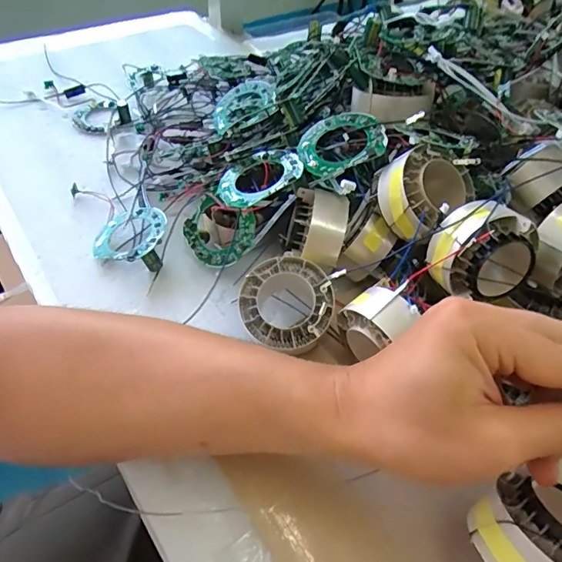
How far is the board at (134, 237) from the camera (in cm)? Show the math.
Edge pixels: (97, 235), (163, 234)
Physical size ≈ 5.6 cm
Size in the image = √((163 − 97)² + (235 − 234)²) = 66 px
Focal length ≈ 460 px
Distance = focal length × physical size / size in the image = 460 × 5.6 / 66 = 39.0 cm
